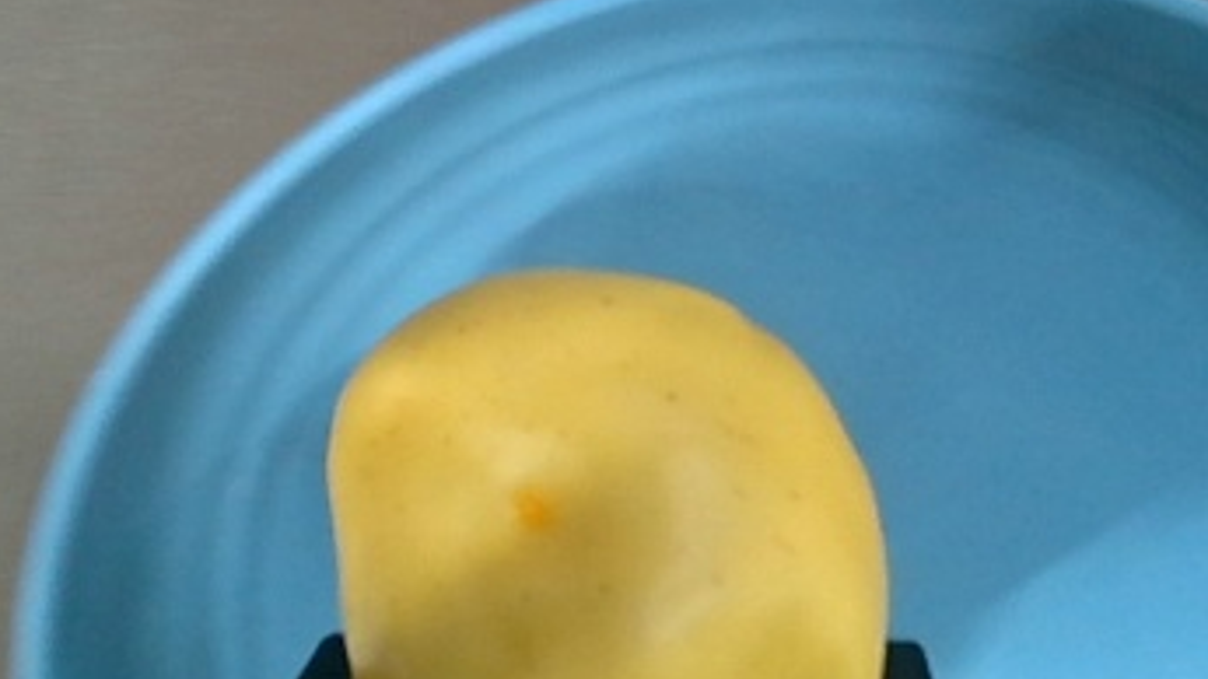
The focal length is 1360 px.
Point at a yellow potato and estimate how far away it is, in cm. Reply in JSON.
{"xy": [614, 575], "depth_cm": 13.3}
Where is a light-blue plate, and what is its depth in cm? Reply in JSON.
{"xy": [1206, 383], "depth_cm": 18.2}
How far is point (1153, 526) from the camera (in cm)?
18.8
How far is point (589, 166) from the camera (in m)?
0.169
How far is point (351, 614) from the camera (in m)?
0.140
